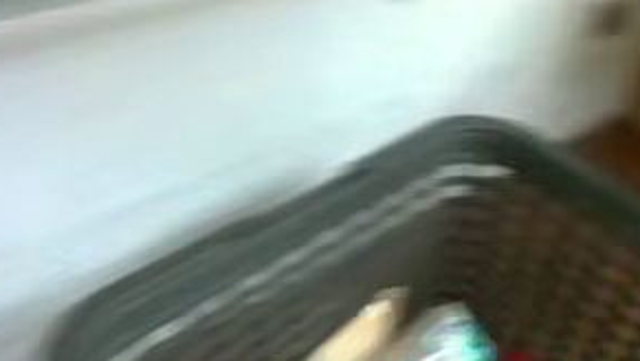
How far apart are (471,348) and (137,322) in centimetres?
27.1

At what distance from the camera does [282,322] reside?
0.580 metres

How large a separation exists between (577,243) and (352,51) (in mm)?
286

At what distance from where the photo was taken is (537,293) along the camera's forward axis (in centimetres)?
64.9

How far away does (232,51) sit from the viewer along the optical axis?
2.060 ft

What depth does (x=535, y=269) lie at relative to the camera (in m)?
0.642

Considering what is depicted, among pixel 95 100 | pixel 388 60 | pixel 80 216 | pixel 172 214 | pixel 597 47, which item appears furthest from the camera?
pixel 597 47

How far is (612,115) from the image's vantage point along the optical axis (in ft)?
3.817

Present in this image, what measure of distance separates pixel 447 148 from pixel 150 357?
0.975 feet

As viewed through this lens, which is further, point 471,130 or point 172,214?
point 172,214

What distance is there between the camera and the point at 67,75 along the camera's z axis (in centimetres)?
55.1

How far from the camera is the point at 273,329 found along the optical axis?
22.63 inches

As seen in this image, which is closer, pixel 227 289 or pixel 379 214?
pixel 227 289

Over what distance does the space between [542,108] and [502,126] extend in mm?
405

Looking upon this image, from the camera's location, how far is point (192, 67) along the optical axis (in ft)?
2.004

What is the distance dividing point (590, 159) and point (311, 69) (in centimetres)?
57.2

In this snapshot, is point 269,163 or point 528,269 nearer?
point 528,269

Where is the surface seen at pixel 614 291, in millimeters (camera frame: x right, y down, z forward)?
(253, 95, 578)

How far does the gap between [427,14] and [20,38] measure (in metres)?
0.393

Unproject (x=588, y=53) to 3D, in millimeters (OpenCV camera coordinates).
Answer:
(391, -187, 1003)

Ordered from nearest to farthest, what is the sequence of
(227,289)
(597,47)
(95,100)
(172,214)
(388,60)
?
(227,289)
(95,100)
(172,214)
(388,60)
(597,47)

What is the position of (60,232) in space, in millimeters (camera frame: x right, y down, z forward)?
(-201, 42, 615)

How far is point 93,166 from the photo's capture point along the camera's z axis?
602 millimetres
